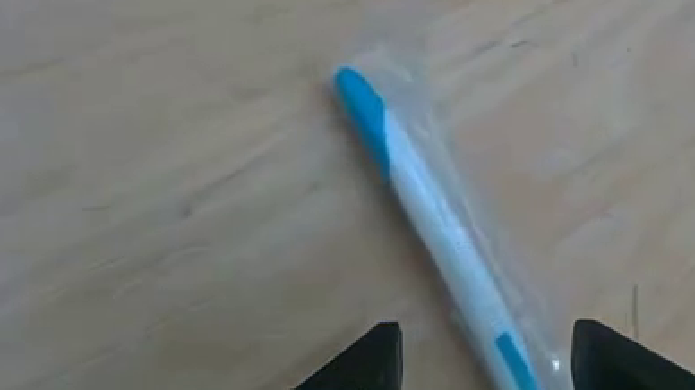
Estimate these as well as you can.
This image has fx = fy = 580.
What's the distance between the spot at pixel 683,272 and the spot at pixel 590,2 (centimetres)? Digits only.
7.4
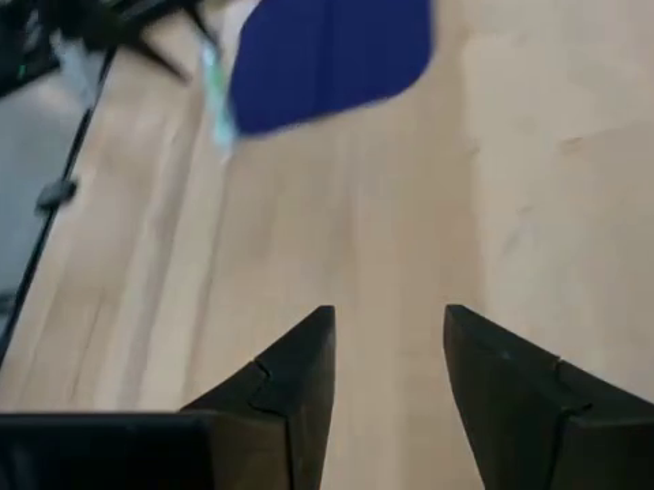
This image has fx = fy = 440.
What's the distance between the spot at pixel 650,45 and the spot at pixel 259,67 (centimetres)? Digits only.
29.3
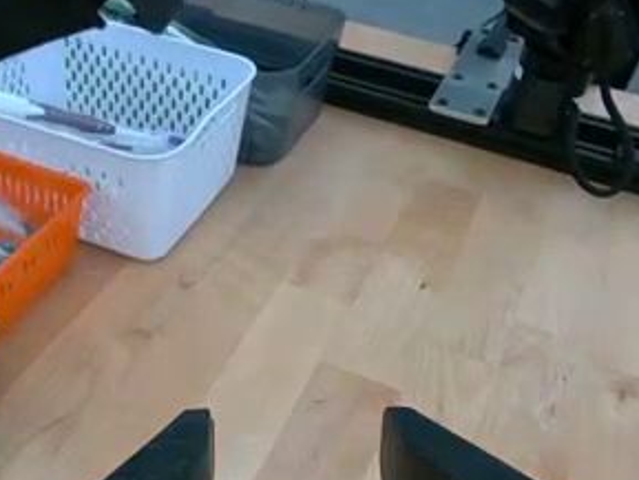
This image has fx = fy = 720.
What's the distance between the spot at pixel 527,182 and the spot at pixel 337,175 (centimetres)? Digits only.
15.1
